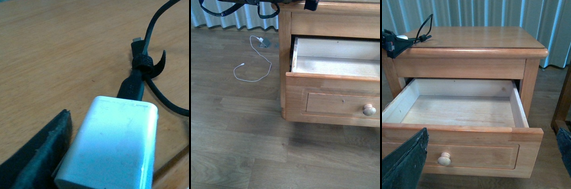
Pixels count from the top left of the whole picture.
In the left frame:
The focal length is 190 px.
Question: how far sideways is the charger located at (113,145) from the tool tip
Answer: 0.008 m left.

